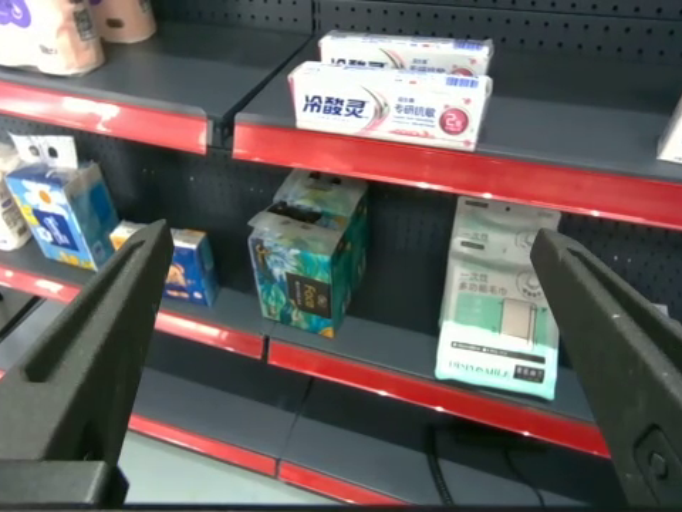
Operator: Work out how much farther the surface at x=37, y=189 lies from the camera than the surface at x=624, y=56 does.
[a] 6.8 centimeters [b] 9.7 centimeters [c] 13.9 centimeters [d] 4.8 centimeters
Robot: c
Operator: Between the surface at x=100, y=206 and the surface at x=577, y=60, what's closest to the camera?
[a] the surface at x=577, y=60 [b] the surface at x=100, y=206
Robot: a
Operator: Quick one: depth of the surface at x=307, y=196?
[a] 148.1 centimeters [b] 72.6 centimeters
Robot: b
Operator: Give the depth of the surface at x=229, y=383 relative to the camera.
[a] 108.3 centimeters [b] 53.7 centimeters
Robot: a
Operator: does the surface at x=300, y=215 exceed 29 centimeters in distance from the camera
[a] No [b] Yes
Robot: b
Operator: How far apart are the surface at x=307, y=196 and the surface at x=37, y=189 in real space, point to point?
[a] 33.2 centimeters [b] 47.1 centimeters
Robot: b
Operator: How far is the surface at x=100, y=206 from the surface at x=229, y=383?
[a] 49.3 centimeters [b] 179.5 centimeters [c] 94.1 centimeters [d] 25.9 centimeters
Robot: a
